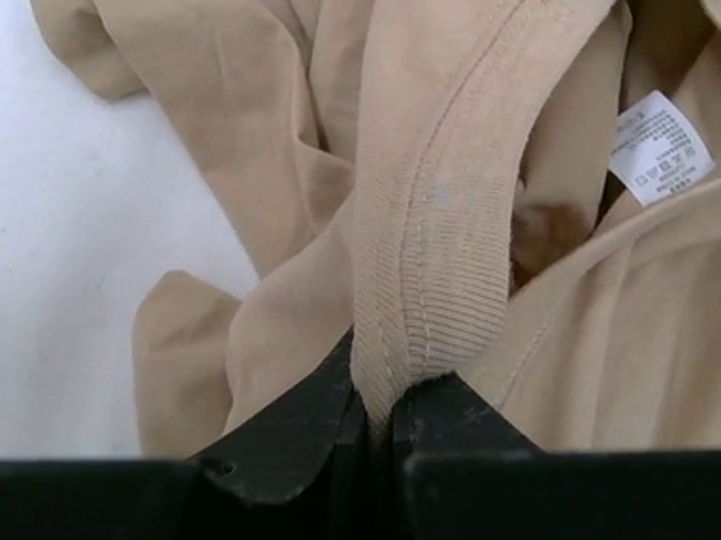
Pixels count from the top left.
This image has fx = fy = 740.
What's the 3D distance pixel (x=610, y=460) to pixel (x=612, y=441)?
=> about 8.0 inches
How far into the scene is pixel (x=612, y=441), counting from the camera?
=> about 8.7 inches
farther from camera: pixel (x=192, y=341) or pixel (x=533, y=79)?
=> pixel (x=192, y=341)
Could you figure out which of pixel (x=610, y=392) and pixel (x=610, y=460) is farther away?
=> pixel (x=610, y=392)
What's the range from the camera to pixel (x=2, y=87)?
=> about 13.1 inches
In this picture, how far from the camera is pixel (x=72, y=358)?
=> about 12.5 inches
What is the distance between pixel (x=2, y=87) and pixel (x=72, y=358), measured point to point?
=> about 4.9 inches
